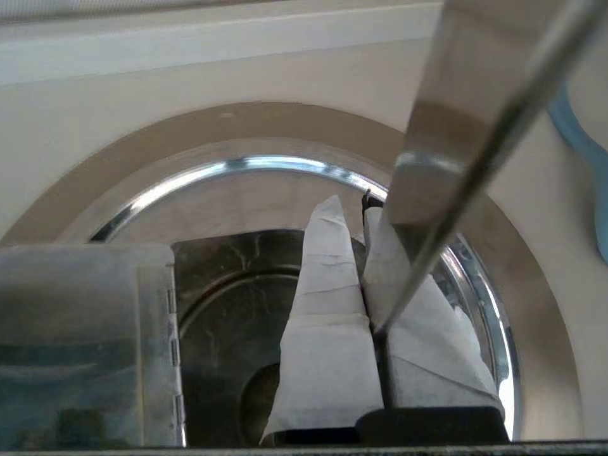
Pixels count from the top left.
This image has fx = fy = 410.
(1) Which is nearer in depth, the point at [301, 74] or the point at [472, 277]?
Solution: the point at [472, 277]
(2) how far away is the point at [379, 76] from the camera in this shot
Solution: 0.267 m
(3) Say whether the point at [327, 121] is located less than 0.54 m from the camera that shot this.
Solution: yes
